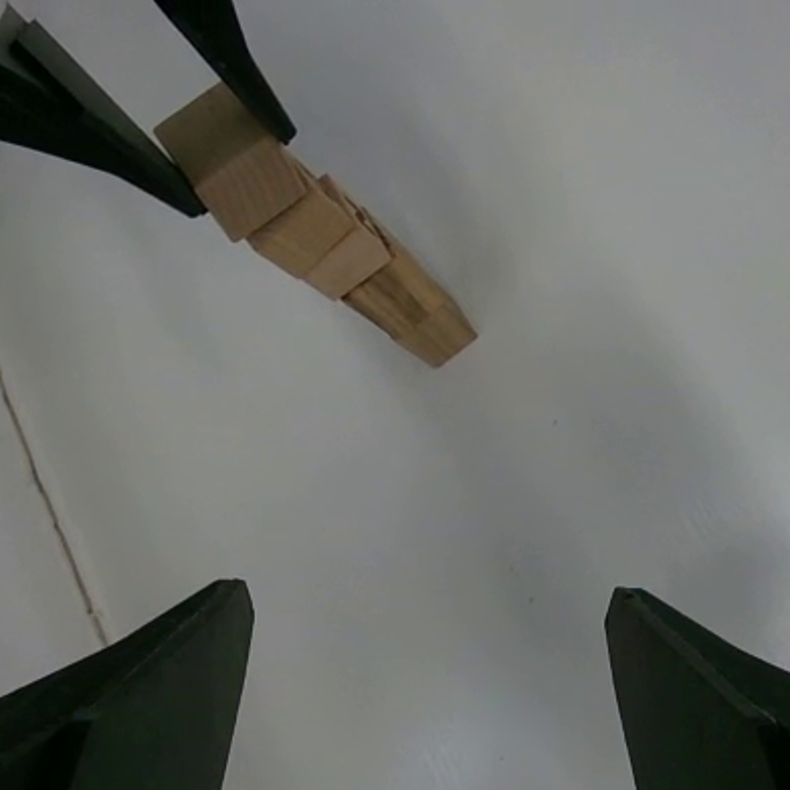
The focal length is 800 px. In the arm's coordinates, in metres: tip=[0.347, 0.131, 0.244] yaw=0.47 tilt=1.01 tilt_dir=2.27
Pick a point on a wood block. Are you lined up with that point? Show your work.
Wood block: at (316, 223)
Spot straight below the gripper: (605, 595)
Gap right in the image ≈ -0.075 m
Gap up in the image ≈ 0.131 m
Image right, in the arm's axes = (cos(yaw), sin(yaw)) = (cos(0.47), sin(0.47)) = (0.892, 0.453)
Image up, in the arm's axes = (-sin(yaw), cos(yaw)) = (-0.453, 0.892)
Move = gap right × image right + gap up × image up = -0.075 × (0.892, 0.453) + 0.131 × (-0.453, 0.892) = (-0.126, 0.083) m
Target = tip + move = (0.347, 0.131) + (-0.126, 0.083) = (0.221, 0.214) m
Length of the move = √((-0.126)² + 0.083²) = 0.151 m
Lined up (within 0.02 m)? 0.151 ≥ 0.02, so no
